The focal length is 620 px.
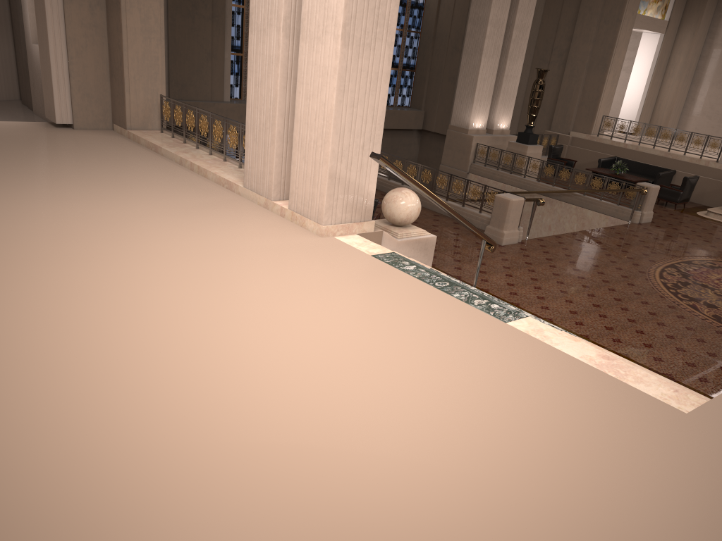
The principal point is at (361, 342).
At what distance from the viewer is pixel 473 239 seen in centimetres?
1100

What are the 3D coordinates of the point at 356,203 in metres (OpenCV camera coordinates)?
(-0.05, -1.54, 6.93)

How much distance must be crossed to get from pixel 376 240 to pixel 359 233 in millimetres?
294

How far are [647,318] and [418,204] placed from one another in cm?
357

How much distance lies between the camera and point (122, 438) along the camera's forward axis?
10.6ft

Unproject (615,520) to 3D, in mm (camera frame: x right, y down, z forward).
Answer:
(1276, 894, 3109)

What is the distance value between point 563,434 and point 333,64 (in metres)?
4.31

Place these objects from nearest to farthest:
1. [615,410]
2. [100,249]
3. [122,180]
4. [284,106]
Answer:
[615,410]
[100,249]
[284,106]
[122,180]

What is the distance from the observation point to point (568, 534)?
2975 millimetres

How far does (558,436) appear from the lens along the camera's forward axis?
374 cm

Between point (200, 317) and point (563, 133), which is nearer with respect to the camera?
point (200, 317)

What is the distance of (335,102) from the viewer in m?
6.21

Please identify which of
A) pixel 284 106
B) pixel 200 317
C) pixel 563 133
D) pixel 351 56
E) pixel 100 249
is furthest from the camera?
pixel 563 133

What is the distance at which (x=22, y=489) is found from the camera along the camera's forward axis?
111 inches

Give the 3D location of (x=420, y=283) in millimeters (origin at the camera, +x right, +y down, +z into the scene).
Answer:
(561, -549, 5854)

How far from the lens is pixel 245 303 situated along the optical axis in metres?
4.96

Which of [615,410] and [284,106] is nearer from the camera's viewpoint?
[615,410]

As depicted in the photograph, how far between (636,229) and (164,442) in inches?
490

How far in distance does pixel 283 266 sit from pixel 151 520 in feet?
11.3

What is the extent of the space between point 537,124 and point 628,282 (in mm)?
12577

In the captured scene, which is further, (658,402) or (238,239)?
(238,239)

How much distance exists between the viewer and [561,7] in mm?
19199

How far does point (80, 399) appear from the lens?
11.5ft
